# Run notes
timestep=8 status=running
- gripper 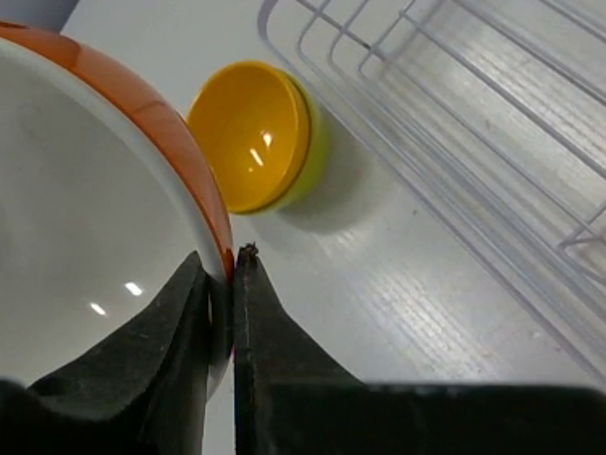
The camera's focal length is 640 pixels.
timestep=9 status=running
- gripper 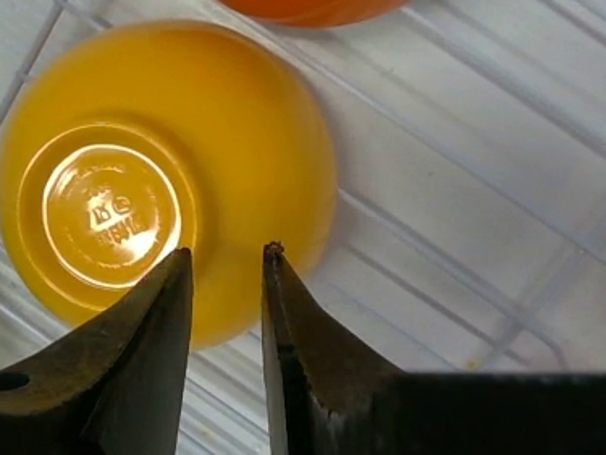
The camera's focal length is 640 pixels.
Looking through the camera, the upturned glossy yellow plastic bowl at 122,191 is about 160 mm away.
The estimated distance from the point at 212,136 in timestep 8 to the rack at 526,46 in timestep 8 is 236 mm.
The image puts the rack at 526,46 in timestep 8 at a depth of 414 mm.
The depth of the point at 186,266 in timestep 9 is 145 mm.
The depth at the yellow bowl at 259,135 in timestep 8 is 492 mm.
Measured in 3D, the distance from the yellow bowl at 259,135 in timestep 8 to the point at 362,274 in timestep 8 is 133 mm.
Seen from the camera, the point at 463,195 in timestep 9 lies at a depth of 232 mm.
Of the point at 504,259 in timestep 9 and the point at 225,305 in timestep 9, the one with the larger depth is the point at 504,259 in timestep 9.
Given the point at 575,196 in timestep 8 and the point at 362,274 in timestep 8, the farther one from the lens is the point at 362,274 in timestep 8.
